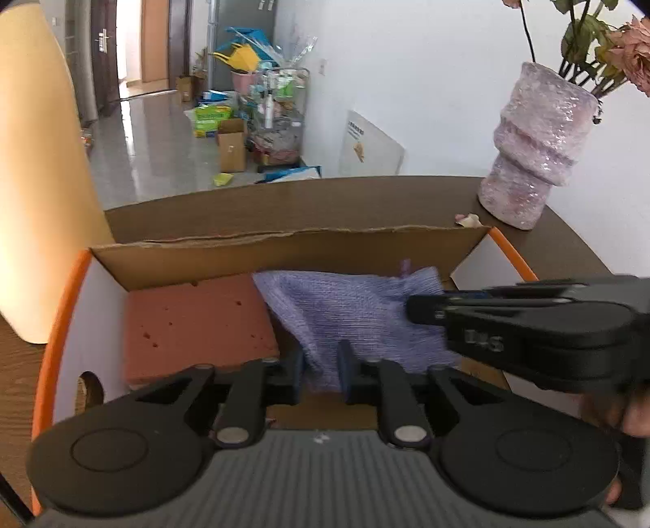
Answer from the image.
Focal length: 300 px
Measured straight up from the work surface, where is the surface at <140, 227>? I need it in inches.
~0.0 inches
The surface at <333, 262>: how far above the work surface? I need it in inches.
~1.4 inches
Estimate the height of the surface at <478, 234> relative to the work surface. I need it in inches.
~2.3 inches
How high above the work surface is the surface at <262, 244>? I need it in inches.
~2.1 inches
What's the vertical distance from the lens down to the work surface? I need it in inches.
~7.7 inches
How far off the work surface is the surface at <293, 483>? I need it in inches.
~5.4 inches
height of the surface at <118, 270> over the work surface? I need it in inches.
~1.7 inches
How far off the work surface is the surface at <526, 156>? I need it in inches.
~4.4 inches
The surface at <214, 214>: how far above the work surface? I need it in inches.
~0.0 inches
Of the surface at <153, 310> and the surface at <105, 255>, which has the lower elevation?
the surface at <153, 310>
